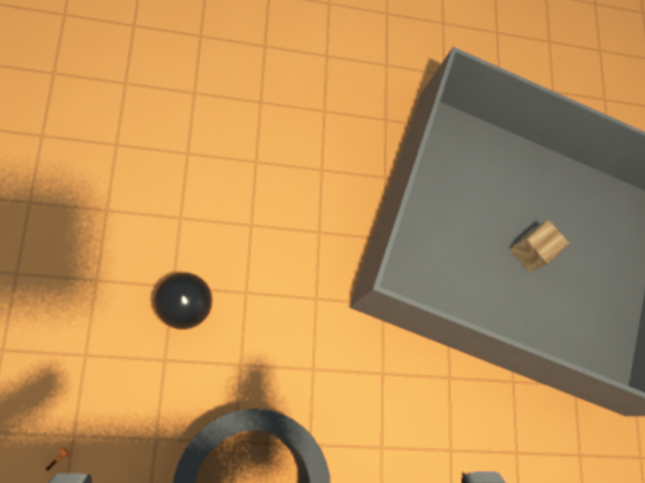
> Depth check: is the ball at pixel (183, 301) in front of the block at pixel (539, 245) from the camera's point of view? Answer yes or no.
Yes
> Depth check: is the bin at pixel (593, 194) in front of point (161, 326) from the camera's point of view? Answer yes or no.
No
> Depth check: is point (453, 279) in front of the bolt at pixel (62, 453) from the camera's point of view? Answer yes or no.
No
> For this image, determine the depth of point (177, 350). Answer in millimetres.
Point (177, 350) appears at a camera distance of 426 millimetres.
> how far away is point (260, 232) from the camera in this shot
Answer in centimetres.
Point (260, 232) has a depth from the camera of 46.7 centimetres.
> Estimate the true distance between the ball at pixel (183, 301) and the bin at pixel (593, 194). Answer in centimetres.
The straight-line distance between the ball at pixel (183, 301) and the bin at pixel (593, 194) is 39.0 centimetres.
